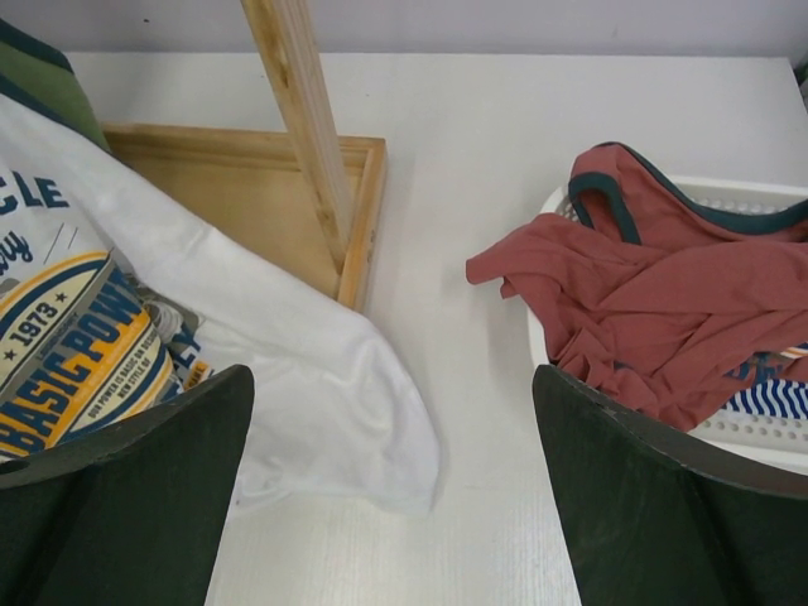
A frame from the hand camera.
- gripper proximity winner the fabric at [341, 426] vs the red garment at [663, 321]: the fabric
